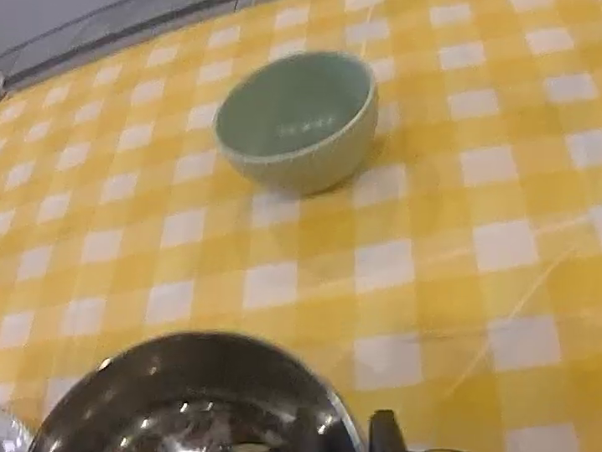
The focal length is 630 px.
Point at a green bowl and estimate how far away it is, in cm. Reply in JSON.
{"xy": [300, 122], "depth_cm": 39.9}
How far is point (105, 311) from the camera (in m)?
0.386
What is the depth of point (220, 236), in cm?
39.3
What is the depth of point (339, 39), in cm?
48.3
